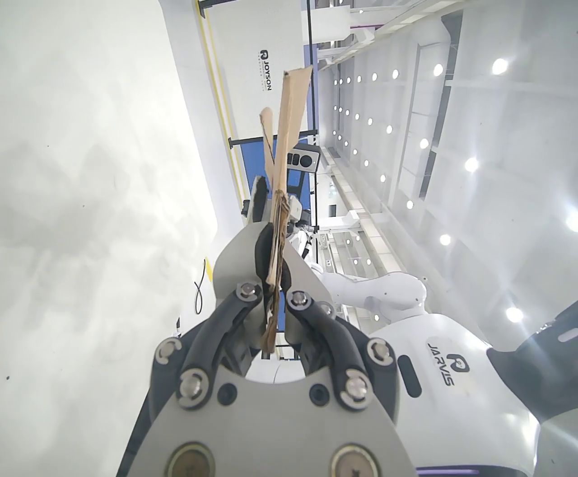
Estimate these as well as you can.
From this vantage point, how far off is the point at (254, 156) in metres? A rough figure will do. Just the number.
3.0
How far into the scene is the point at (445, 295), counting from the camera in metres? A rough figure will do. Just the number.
4.0
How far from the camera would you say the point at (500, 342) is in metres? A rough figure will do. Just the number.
3.1
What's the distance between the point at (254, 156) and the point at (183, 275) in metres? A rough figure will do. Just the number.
2.8
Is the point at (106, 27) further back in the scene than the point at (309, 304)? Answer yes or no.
yes
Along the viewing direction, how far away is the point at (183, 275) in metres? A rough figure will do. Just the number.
0.5
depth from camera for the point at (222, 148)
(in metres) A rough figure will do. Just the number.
2.7
